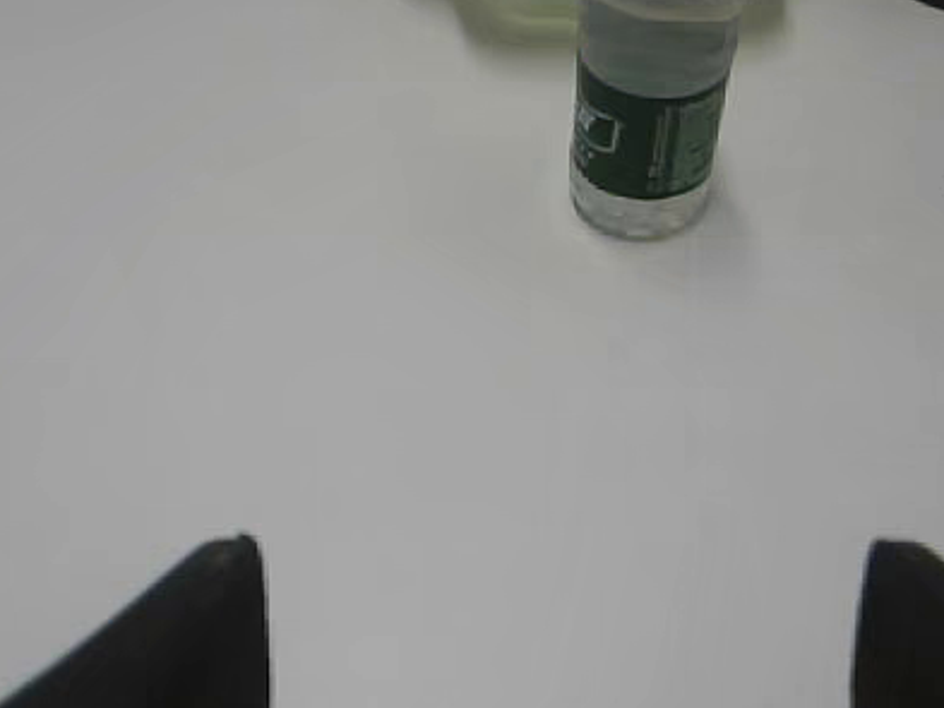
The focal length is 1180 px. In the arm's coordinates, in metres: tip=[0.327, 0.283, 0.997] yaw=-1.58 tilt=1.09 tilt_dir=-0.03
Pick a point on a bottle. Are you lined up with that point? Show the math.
Bottle: pixel (661, 8)
Where the gripper would land if it went straight down: below the picture
Gap right in the picture ~ 0.043 m
Gap up in the picture ~ 0.293 m
Picture right, in the arm's axes = (cos(yaw), sin(yaw)) = (cos(-1.58), sin(-1.58)) = (-0.009, -1.000)
Picture up, in the arm's axes = (-sin(yaw), cos(yaw)) = (1.000, -0.009)
Move = gap right * picture right + gap up * picture up = 0.043 * (-0.009, -1.000) + 0.293 * (1.000, -0.009) = (0.293, -0.046) m
Goal = tip + move = (0.327, 0.283) + (0.293, -0.046) = (0.620, 0.237) m
Distance to move = sqrt(0.293**2 + (-0.046)**2) = 0.297 m
Lined up (within 0.02 m)? 0.297 >= 0.02, so no
